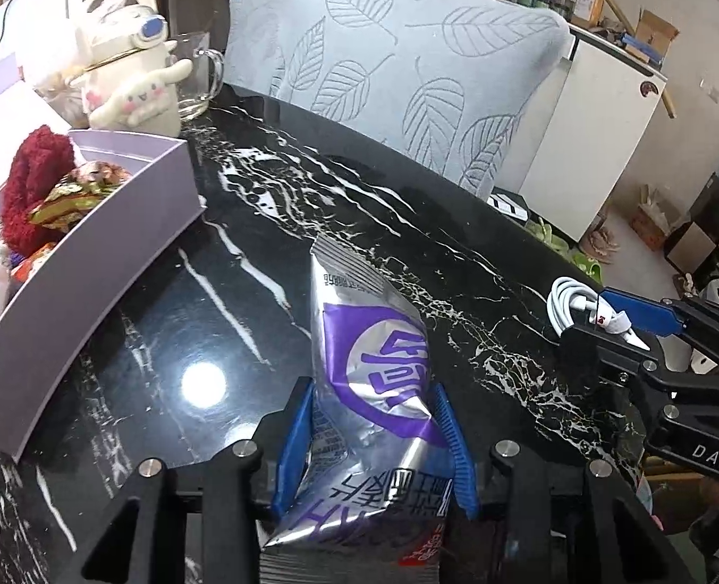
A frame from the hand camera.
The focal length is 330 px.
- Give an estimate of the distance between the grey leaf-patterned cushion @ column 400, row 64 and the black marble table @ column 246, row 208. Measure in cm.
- Approx. 30.8 cm.
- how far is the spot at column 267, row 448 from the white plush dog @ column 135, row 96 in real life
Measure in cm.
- Approx. 28.0 cm.
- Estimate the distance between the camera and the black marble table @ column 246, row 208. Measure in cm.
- Approx. 21.9 cm.
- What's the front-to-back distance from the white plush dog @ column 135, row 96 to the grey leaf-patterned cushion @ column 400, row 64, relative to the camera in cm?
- Approx. 17.1 cm.
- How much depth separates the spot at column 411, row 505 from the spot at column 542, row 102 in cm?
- Approx. 99.1 cm.
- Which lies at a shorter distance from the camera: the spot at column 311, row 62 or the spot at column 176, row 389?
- The spot at column 176, row 389.
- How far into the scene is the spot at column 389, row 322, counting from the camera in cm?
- Approx. 10.9 cm.
